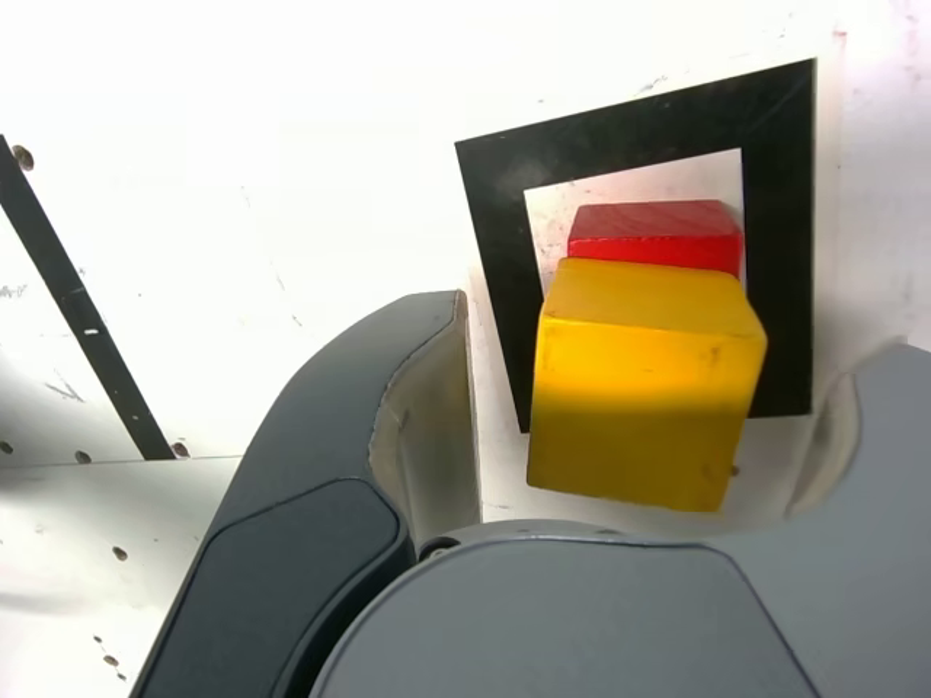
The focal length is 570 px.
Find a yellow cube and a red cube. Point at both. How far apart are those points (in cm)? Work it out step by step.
Yellow cube: at (677, 415), depth ≈ 10.7 cm
Red cube: at (674, 233), depth ≈ 13.6 cm
Difference across the image ≈ 4.2 cm
Depth difference = 13.6 − 10.7 = 2.9 cm
Total distance = √(difference across the image² + depth difference²) = √(4.2² + 2.9²) = 5.1 cm
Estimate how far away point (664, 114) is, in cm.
15.6
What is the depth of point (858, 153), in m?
0.15
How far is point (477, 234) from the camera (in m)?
0.18
